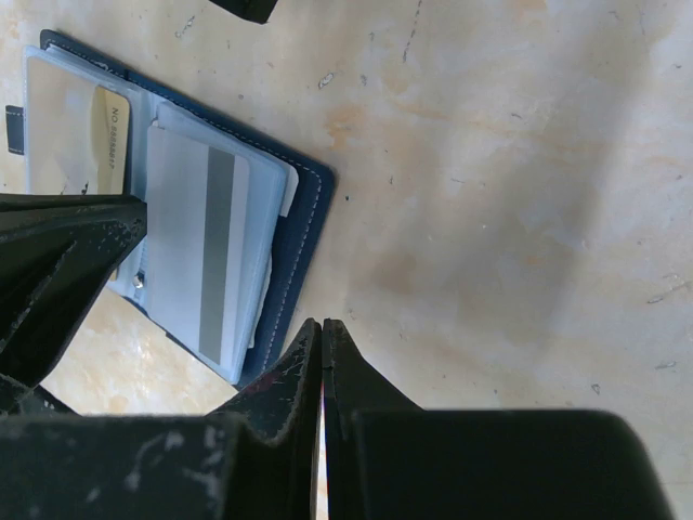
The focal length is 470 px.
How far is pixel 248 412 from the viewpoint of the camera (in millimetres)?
76

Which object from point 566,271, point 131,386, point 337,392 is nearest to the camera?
point 337,392

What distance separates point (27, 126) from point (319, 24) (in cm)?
15.6

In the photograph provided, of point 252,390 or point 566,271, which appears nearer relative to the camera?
point 252,390

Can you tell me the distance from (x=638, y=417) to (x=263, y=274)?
12.1 cm

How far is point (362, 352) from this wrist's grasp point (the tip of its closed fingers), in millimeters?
23

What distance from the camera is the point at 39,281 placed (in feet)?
0.508

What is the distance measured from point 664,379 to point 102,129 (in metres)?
0.211

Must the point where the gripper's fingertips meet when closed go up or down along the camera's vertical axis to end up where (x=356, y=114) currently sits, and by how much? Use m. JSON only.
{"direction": "up", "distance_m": 0.066}

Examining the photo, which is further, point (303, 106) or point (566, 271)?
point (303, 106)

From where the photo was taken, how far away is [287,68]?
15.0 cm

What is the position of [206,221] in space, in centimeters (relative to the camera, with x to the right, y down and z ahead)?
(-5.2, -1.4, 17.2)

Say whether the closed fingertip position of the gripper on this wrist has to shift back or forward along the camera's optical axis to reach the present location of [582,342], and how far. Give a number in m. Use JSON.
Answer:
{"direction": "back", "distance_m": 0.021}

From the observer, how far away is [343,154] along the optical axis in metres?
0.148

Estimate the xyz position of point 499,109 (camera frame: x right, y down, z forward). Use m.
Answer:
(0.040, -0.039, 0.122)

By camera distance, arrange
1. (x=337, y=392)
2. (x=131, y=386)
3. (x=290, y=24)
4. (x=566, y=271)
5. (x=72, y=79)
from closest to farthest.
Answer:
(x=337, y=392) → (x=566, y=271) → (x=290, y=24) → (x=72, y=79) → (x=131, y=386)

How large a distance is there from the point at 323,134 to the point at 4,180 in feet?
0.705

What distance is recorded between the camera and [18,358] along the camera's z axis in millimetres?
157

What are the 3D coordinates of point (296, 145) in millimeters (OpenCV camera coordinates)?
(-17, -38, 156)

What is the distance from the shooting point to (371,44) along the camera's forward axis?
0.441 feet

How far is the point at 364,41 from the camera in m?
0.135

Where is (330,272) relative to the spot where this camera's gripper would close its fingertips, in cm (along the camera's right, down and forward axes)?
(0.1, -1.7, 1.4)

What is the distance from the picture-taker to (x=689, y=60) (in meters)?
0.101

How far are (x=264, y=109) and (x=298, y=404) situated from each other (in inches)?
4.34

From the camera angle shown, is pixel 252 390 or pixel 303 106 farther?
pixel 303 106

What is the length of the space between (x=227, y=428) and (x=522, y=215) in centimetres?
11.0

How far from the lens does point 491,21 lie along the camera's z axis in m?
0.118
